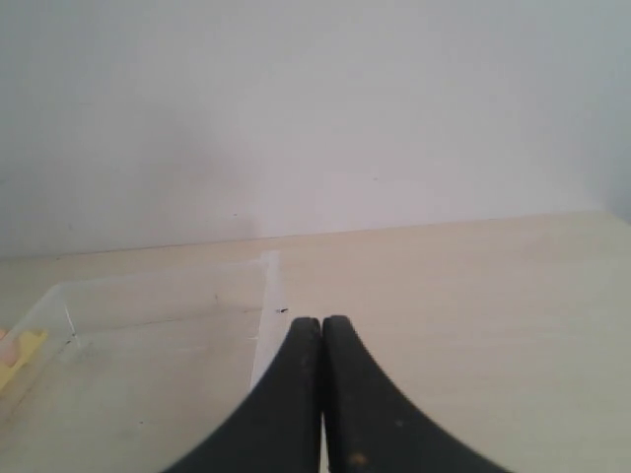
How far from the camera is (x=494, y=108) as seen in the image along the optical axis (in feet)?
1.975

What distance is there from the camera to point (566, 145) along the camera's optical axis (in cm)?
62.4

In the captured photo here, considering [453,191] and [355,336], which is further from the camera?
[453,191]

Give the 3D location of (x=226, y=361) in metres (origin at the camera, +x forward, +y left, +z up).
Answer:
(0.460, 0.083, -0.136)

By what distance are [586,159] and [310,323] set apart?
636mm

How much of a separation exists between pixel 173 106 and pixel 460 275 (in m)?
0.405

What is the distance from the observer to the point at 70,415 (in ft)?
1.355

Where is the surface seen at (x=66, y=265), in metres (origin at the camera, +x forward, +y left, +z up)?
(0.696, 0.351, -0.068)

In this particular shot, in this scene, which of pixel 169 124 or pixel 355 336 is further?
pixel 169 124

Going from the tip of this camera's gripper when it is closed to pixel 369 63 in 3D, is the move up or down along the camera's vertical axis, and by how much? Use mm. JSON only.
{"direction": "up", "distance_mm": 217}

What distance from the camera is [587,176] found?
0.646 meters

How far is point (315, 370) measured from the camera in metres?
0.092

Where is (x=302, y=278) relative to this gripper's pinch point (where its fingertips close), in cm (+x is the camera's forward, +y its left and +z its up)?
(45.9, 1.6, -3.9)

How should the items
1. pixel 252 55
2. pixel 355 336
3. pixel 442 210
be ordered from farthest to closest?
pixel 442 210
pixel 252 55
pixel 355 336

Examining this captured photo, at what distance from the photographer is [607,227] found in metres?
0.626

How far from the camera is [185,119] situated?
623mm

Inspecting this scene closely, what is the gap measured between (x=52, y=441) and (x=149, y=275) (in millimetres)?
168

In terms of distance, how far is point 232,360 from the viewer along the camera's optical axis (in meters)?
0.461

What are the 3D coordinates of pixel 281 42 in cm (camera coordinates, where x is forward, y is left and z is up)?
(57.1, 3.8, 20.4)

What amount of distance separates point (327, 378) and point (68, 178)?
0.674 metres

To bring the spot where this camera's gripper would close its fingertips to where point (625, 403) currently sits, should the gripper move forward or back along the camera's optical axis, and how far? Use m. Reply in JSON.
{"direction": "forward", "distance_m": 0.237}

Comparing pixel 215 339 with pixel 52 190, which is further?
pixel 52 190

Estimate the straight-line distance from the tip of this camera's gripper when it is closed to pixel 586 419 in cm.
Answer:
31.6

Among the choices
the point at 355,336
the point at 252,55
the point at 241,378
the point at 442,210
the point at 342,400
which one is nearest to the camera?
the point at 342,400

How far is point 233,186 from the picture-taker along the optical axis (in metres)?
0.671

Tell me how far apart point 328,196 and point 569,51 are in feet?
1.102

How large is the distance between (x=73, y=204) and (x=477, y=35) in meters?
0.575
